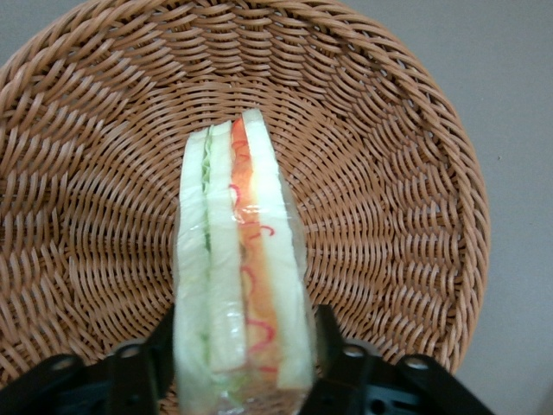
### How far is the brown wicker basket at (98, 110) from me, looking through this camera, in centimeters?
19.9cm.

